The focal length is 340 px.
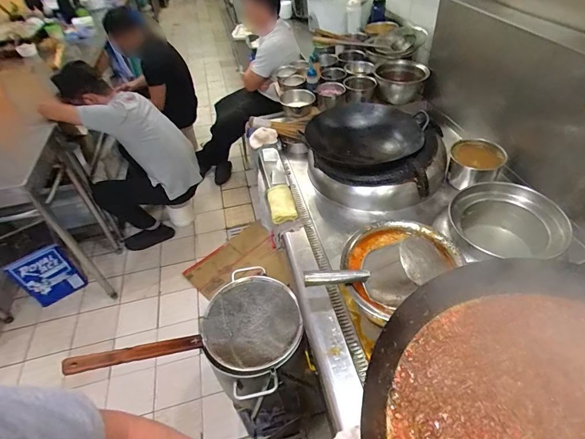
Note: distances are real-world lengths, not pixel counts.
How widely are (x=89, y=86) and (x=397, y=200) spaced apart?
162.2cm

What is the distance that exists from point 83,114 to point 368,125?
4.363 feet

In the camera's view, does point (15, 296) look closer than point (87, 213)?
Yes

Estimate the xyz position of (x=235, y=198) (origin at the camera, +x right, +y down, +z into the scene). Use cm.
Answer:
(-39.0, -15.0, 240.9)

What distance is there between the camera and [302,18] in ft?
8.174

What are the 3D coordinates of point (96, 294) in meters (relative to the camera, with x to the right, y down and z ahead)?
(-1.051, 0.402, 1.917)

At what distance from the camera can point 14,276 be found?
173.0cm

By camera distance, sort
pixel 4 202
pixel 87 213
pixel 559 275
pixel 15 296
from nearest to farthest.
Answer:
pixel 559 275
pixel 4 202
pixel 15 296
pixel 87 213

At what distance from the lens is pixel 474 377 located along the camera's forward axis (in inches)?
23.27

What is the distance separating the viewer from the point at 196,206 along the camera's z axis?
7.937 ft

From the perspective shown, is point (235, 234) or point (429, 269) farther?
point (235, 234)

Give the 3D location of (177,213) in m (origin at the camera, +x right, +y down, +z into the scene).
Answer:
(-0.714, -0.039, 2.207)

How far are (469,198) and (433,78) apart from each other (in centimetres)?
84.0

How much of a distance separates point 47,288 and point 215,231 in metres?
0.900

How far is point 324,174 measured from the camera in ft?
4.252

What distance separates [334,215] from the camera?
4.284 feet

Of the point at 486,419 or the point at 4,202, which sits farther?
the point at 4,202

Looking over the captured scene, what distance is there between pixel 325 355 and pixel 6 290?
1785 millimetres

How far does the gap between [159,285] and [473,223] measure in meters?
1.629

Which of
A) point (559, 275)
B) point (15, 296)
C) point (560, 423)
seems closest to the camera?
point (560, 423)

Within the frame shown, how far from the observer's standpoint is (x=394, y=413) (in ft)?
1.864

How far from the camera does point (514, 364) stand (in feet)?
1.961

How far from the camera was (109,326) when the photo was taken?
1.813m
